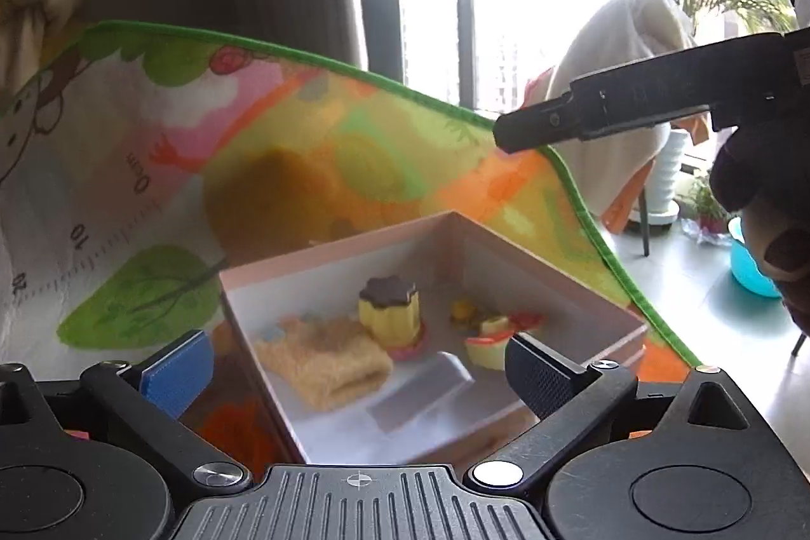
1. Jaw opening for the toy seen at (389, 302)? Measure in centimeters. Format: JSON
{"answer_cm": 4.0}
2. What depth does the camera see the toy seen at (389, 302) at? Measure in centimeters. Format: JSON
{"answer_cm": 31.7}
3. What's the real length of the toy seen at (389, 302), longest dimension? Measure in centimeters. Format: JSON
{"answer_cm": 5.8}
